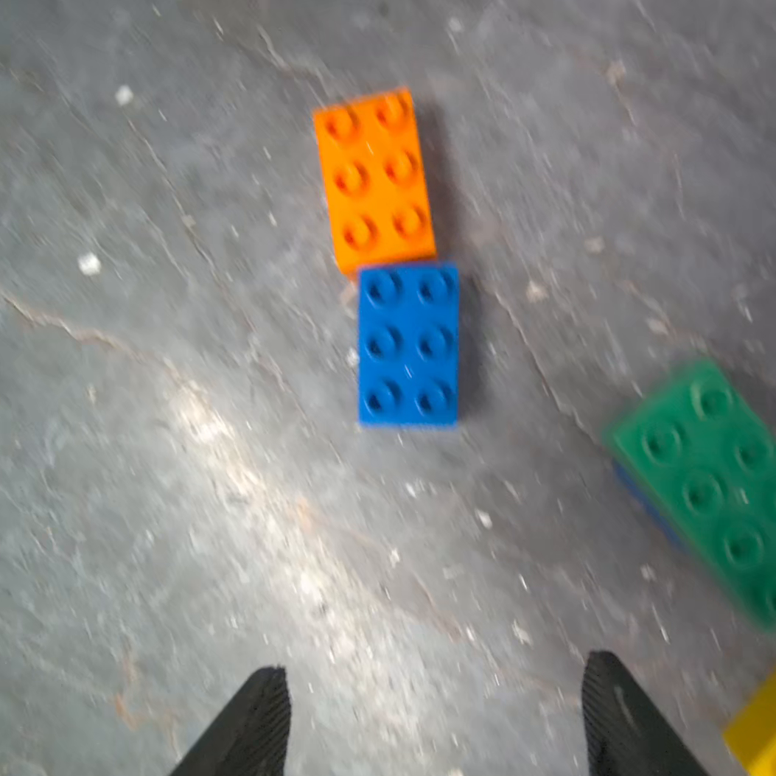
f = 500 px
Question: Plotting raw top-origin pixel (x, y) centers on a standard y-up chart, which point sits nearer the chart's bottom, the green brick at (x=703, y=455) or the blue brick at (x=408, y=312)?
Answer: the blue brick

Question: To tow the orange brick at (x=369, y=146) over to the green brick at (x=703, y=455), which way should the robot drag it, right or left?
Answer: right

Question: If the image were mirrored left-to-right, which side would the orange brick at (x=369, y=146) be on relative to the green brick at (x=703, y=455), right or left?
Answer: right

